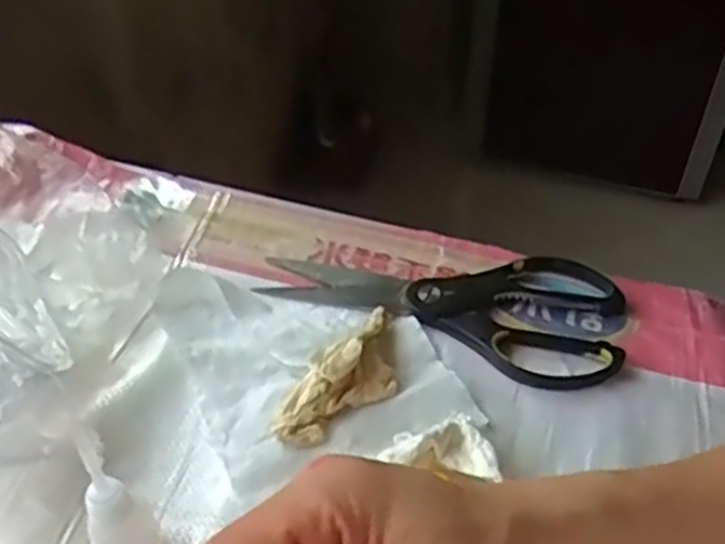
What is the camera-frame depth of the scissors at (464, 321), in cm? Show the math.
Edges: (255, 292), (622, 292)
Physical size across the line of sight ≈ 22.4 cm
Size in pixels = 622 - 255 = 367 px
Focal length ≈ 810 px
Distance = focal length * physical size / size in pixels = 810 * 22.4 / 367 = 49.4 cm
